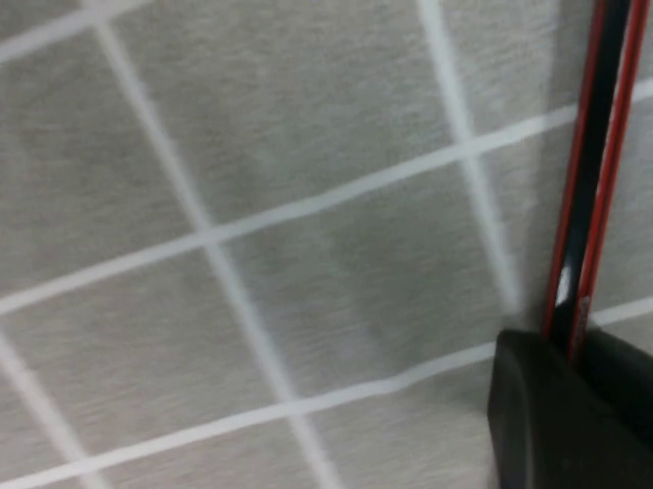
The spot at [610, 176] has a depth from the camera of 3.9 in.
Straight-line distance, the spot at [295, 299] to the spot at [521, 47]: 2.2 in.
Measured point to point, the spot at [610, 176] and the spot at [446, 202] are 1.0 in apart.
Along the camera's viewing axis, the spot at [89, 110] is 3.9 in out.
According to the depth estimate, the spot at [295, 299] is 4.4 in from the camera.
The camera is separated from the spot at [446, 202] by 4.1 in.
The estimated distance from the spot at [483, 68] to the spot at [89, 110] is 2.4 in.
